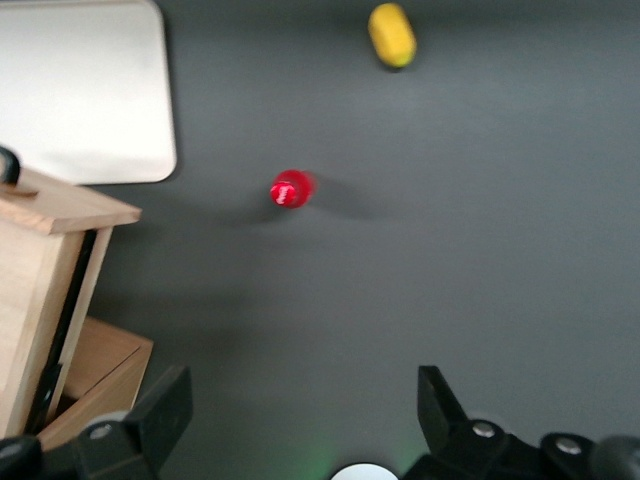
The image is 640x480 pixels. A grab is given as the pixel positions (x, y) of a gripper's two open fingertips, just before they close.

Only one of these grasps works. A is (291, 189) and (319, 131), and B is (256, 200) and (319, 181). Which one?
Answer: B

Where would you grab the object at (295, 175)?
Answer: [[276, 220], [302, 164]]

